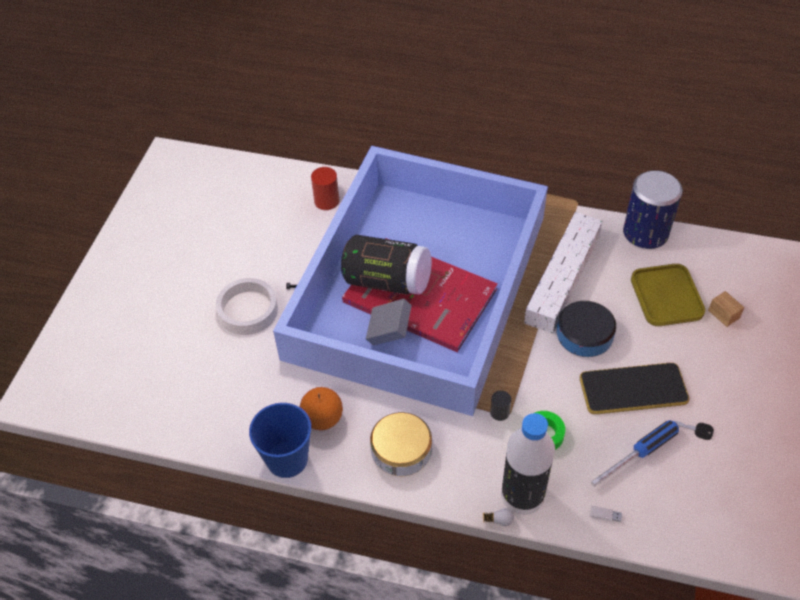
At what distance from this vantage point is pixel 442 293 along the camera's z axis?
1.478 metres

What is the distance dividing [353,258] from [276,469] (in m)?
0.346

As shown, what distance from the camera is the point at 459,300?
146.9cm

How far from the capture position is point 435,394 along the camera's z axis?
4.435ft

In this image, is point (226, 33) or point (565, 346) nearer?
point (565, 346)

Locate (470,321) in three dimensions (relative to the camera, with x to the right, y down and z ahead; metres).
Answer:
(0.106, 0.032, 1.444)

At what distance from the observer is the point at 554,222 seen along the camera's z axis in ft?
5.200

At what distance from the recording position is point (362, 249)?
144.9cm

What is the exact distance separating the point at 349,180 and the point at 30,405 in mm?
631

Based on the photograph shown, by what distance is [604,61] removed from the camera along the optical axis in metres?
3.194

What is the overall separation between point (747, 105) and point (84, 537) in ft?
8.481

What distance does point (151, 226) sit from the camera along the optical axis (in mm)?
1601

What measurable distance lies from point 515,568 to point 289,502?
54.0cm

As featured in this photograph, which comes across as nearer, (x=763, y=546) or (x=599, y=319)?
(x=763, y=546)

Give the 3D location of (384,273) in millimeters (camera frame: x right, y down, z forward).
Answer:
(-23, -40, 1434)

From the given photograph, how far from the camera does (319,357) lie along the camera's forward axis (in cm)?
138.3

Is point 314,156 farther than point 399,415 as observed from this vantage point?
Yes
